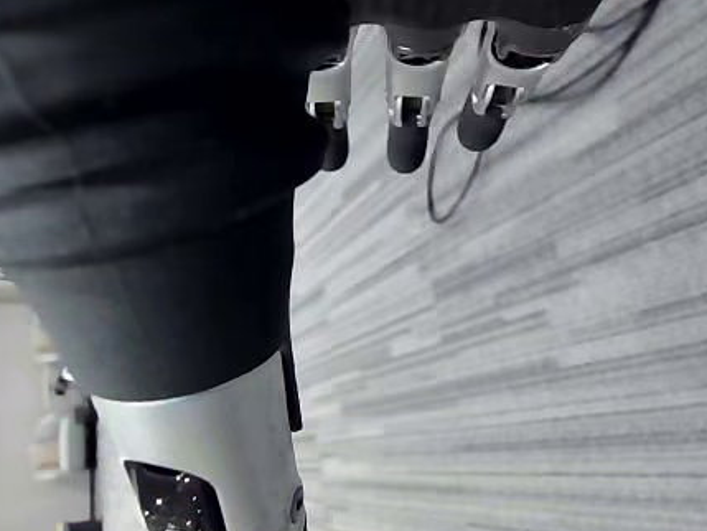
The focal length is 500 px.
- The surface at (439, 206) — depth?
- It's roughly 82.1 cm from the lens.
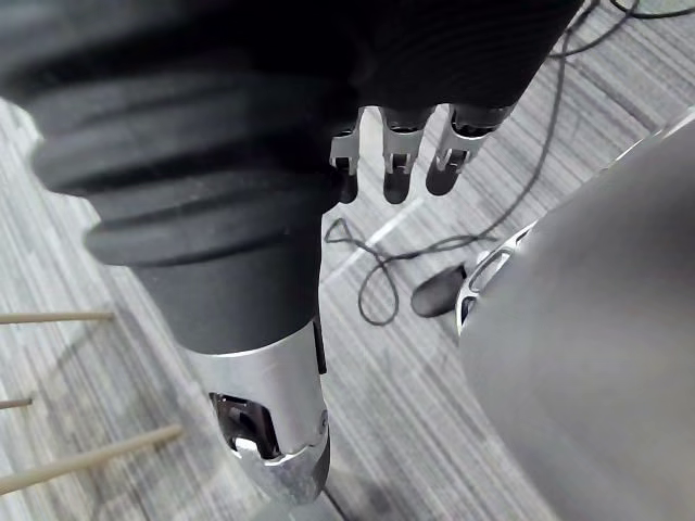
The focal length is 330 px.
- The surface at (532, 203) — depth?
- It's roughly 54.4 cm from the lens.
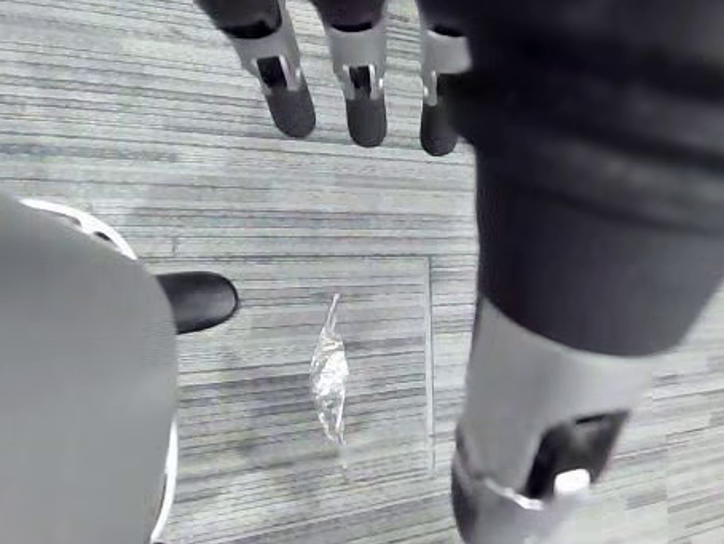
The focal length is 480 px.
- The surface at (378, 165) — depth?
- It's roughly 59.0 cm from the lens.
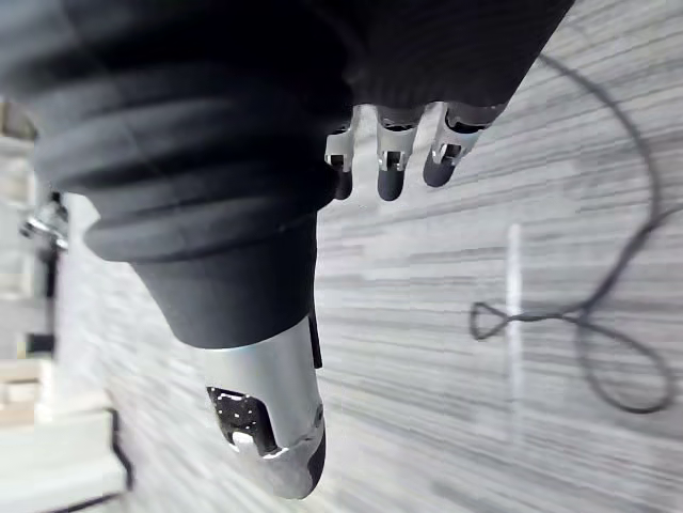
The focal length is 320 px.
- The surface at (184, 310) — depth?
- It's roughly 6.2 cm from the lens.
